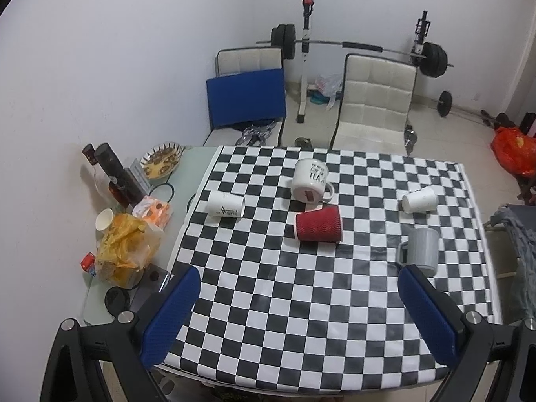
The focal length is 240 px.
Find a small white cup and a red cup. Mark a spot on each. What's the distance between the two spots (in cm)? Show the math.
Small white cup: at (224, 203), depth ≈ 57.6 cm
Red cup: at (318, 227), depth ≈ 52.6 cm
Difference across the image ≈ 23.0 cm
Depth difference = 57.6 − 52.6 = 5.0 cm
Total distance = √(difference across the image² + depth difference²) = √(23.0² + 5.0²) = 23.5 cm
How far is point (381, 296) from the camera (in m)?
0.486
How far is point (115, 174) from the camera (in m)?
0.487
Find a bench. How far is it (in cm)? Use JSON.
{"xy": [334, 368], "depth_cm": 39.4}
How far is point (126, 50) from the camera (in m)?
0.531
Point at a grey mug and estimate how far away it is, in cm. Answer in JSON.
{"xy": [422, 252], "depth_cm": 48.4}
